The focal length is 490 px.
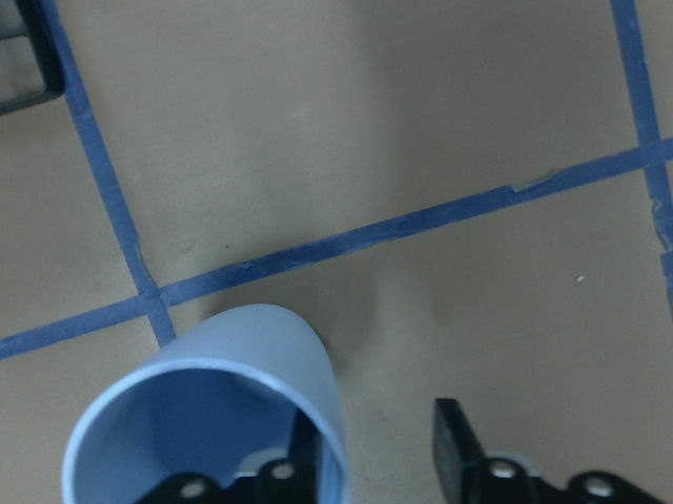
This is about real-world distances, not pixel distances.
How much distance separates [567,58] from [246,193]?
153 millimetres

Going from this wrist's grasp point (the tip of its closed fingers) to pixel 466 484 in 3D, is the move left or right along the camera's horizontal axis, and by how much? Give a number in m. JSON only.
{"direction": "right", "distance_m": 0.018}

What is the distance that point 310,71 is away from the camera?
213 millimetres

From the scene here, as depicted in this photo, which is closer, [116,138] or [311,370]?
[311,370]

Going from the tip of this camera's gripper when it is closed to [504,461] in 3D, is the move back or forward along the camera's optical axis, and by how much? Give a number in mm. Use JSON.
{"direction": "back", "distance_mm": 47}

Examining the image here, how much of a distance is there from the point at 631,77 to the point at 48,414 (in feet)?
1.026

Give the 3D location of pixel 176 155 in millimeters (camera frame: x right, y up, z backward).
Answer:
(-73, 44, -218)

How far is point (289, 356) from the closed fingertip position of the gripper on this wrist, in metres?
0.037

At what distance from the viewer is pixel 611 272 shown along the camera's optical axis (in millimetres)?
226

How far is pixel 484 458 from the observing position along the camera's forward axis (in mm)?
118

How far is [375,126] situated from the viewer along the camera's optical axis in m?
0.216

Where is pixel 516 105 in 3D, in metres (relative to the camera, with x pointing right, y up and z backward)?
(0.078, 0.065, -0.215)

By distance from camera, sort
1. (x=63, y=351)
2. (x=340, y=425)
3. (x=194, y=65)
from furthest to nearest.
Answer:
(x=63, y=351) → (x=194, y=65) → (x=340, y=425)

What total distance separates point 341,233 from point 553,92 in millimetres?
112

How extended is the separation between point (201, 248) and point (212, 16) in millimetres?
101

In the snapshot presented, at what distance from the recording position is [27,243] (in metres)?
0.225

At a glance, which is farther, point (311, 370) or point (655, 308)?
point (655, 308)

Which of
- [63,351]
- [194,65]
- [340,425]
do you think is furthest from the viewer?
[63,351]

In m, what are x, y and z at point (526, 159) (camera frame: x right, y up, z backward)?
(0.084, 0.043, -0.218)

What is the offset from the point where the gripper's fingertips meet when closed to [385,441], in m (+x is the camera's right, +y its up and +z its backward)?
(0.010, -0.035, -0.079)

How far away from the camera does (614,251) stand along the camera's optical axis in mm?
224

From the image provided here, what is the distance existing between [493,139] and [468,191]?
0.025 meters

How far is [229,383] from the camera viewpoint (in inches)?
9.23

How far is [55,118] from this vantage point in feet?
0.708

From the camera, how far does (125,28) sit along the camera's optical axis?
0.689 feet

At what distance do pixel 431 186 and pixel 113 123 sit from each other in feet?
0.475
